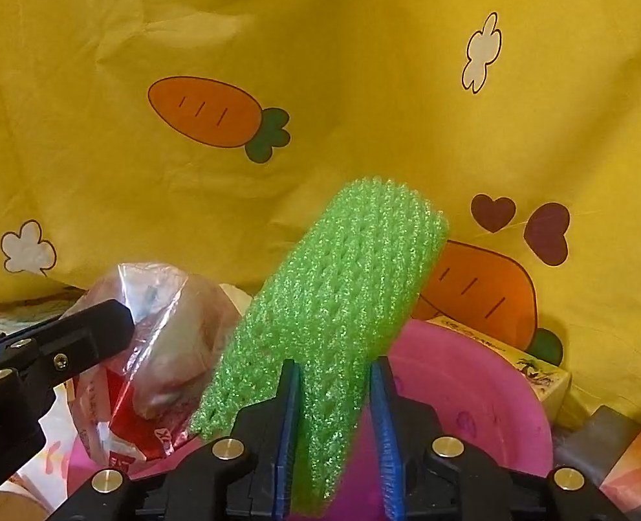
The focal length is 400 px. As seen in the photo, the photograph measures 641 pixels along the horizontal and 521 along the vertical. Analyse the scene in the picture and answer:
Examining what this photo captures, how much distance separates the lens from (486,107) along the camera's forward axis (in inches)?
10.85

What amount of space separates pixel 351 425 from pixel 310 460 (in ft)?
0.052

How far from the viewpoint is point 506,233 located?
301 mm

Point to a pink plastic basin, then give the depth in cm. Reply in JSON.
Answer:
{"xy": [473, 371], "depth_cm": 21.9}

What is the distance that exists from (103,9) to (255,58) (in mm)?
202

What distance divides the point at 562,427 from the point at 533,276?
140 mm

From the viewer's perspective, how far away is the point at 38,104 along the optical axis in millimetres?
324

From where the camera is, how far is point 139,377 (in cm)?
12.7

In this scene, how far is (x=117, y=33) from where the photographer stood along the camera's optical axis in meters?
0.364

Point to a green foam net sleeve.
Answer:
(337, 320)

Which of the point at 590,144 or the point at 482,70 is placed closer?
the point at 590,144

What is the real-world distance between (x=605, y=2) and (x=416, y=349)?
279 mm

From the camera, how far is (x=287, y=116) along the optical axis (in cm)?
44.5

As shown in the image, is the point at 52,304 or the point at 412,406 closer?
the point at 412,406

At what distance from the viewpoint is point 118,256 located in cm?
40.1

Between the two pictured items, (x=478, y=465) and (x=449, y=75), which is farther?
(x=449, y=75)

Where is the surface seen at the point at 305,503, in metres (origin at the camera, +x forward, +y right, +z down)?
(0.102, -0.005, 0.071)

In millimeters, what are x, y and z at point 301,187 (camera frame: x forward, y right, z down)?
(485, -24, -90)

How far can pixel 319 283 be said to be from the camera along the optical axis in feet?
0.430
